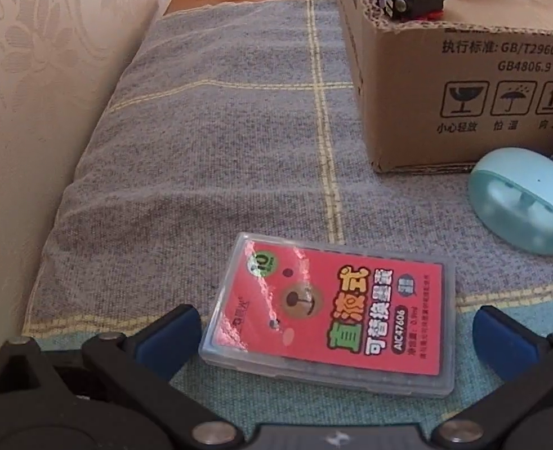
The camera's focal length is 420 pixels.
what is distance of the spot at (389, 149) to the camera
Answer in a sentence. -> The z-distance from the camera to the spot at (389, 149) is 18.2cm.
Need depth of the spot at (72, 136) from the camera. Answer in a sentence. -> The distance between the camera and the spot at (72, 136) comes out to 23.9cm.
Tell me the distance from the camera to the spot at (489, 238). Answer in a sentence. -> Along the camera's viewing axis, the spot at (489, 238) is 16.7cm out.
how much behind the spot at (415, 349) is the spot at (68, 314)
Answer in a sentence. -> Behind the spot at (415, 349), at a greater camera distance, sits the spot at (68, 314), by 2.8cm.
